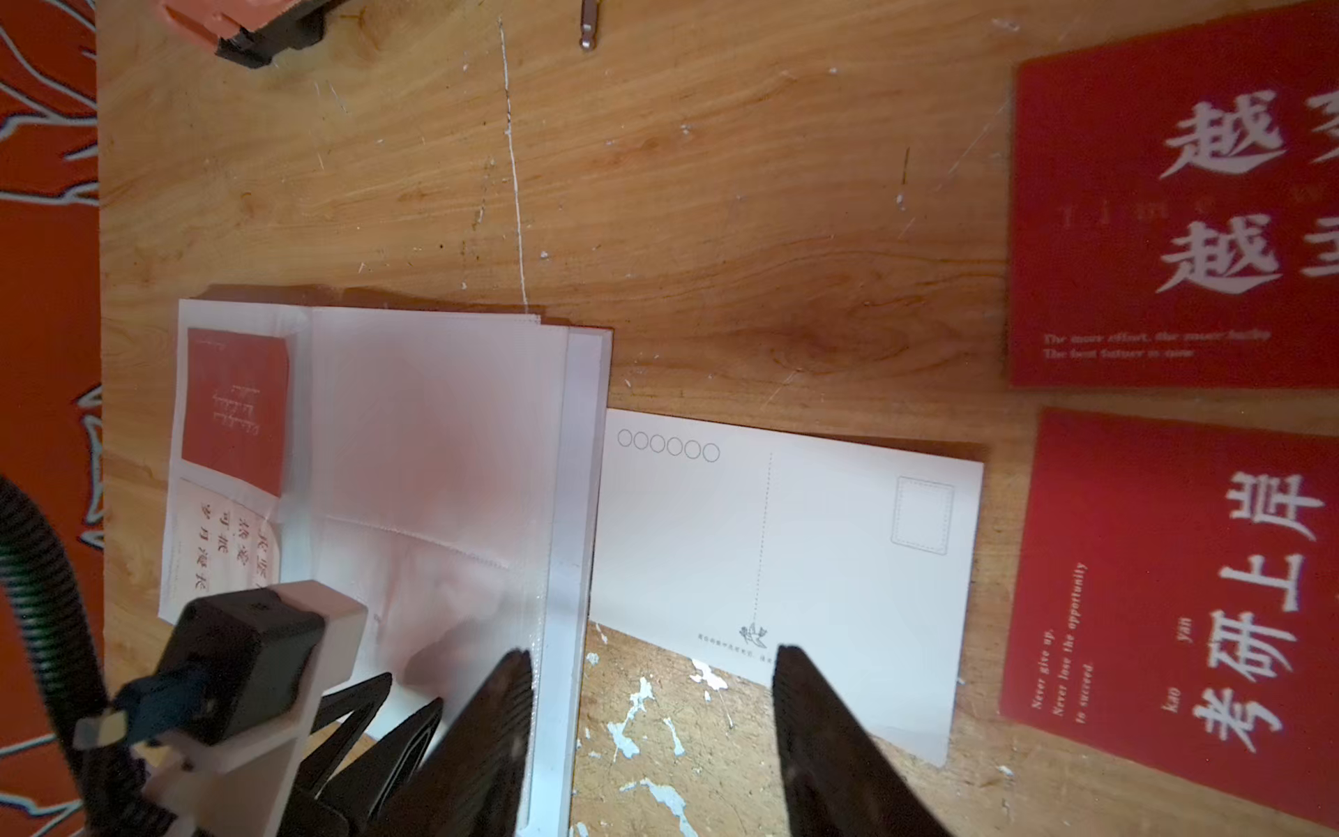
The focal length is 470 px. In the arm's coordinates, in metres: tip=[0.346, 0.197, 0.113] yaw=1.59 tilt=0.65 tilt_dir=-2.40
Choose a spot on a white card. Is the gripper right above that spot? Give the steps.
White card: at (797, 566)
Where the gripper would land: (771, 553)
Offset right in the image: about 0.010 m
Offset up in the image: about -0.003 m
Image right, in the arm's axes = (cos(yaw), sin(yaw)) = (cos(1.59), sin(1.59)) = (-0.019, 1.000)
Image up, in the arm's axes = (-sin(yaw), cos(yaw)) = (-1.000, -0.019)
Move = offset right * image right + offset up * image up = 0.010 * (-0.019, 1.000) + (-0.003) * (-1.000, -0.019) = (0.003, 0.010) m
New position = tip + move = (0.346, 0.197) + (0.003, 0.010) = (0.349, 0.207) m
Distance to move = sqrt(0.003^2 + 0.010^2) = 0.010 m
Lined up (within 0.02 m)? 0.010 < 0.02, so yes
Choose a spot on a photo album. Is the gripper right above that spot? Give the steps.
Photo album: at (434, 434)
Where the gripper would land: (771, 553)
Offset right in the image: about -0.181 m
Offset up in the image: about 0.038 m
Image right, in the arm's axes = (cos(yaw), sin(yaw)) = (cos(1.59), sin(1.59)) = (-0.019, 1.000)
Image up, in the arm's axes = (-sin(yaw), cos(yaw)) = (-1.000, -0.019)
Move = offset right * image right + offset up * image up = -0.181 * (-0.019, 1.000) + 0.038 * (-1.000, -0.019) = (-0.035, -0.182) m
New position = tip + move = (0.346, 0.197) + (-0.035, -0.182) = (0.311, 0.015) m
Distance to move = sqrt((-0.035)^2 + (-0.182)^2) = 0.185 m
Lined up (within 0.02 m)? 0.185 >= 0.02, so no
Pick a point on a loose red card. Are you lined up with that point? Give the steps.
Loose red card: at (1174, 579)
Where the gripper would land: (771, 553)
Offset right in the image: about 0.113 m
Offset up in the image: about 0.008 m, ignoring height (the point only appears below the landing spot because of the viewpoint)
Image right, in the arm's axes = (cos(yaw), sin(yaw)) = (cos(1.59), sin(1.59)) = (-0.019, 1.000)
Image up, in the arm's axes = (-sin(yaw), cos(yaw)) = (-1.000, -0.019)
Move = offset right * image right + offset up * image up = 0.113 * (-0.019, 1.000) + 0.008 * (-1.000, -0.019) = (-0.010, 0.113) m
New position = tip + move = (0.346, 0.197) + (-0.010, 0.113) = (0.336, 0.310) m
Distance to move = sqrt((-0.010)^2 + 0.113^2) = 0.113 m
Lined up (within 0.02 m)? 0.113 >= 0.02, so no
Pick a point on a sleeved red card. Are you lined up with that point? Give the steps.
Sleeved red card: at (236, 405)
Where the gripper would land: (771, 553)
Offset right in the image: about -0.363 m
Offset up in the image: about 0.053 m
Image right, in the arm's axes = (cos(yaw), sin(yaw)) = (cos(1.59), sin(1.59)) = (-0.019, 1.000)
Image up, in the arm's axes = (-sin(yaw), cos(yaw)) = (-1.000, -0.019)
Move = offset right * image right + offset up * image up = -0.363 * (-0.019, 1.000) + 0.053 * (-1.000, -0.019) = (-0.046, -0.364) m
New position = tip + move = (0.346, 0.197) + (-0.046, -0.364) = (0.300, -0.167) m
Distance to move = sqrt((-0.046)^2 + (-0.364)^2) = 0.367 m
Lined up (within 0.02 m)? 0.367 >= 0.02, so no
